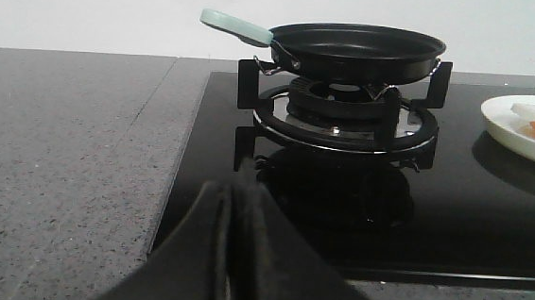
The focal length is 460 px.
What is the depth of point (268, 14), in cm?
70.5
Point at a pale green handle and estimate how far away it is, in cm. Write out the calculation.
Pixel: (235, 25)
Endpoints: (201, 14), (271, 42)
Span in the image = √((271 − 201)² + (42 − 14)²) = 75 px
Physical span ≈ 6.3 cm
Distance = focal length × physical span / span in the image = 460 × 6.3 / 75 = 38.6 cm
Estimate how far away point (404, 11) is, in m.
0.699
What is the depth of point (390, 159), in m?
0.385
